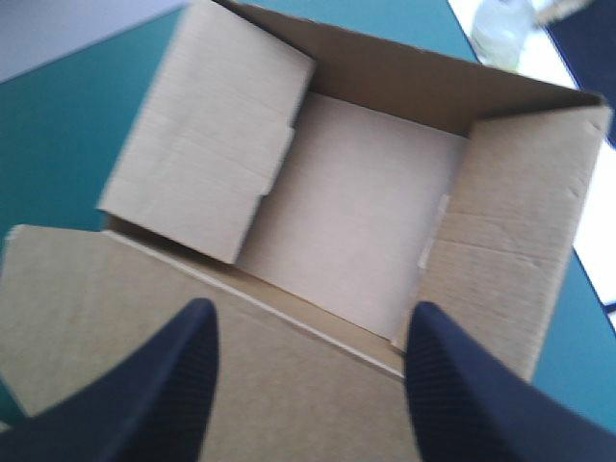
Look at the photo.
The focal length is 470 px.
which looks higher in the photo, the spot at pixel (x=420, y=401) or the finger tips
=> The finger tips.
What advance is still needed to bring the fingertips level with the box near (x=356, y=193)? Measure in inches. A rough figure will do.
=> 11 in.
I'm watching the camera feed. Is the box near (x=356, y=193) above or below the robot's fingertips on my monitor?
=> Above.
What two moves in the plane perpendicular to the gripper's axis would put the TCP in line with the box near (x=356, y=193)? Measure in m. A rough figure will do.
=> Right 0.04 m, down 0.06 m.
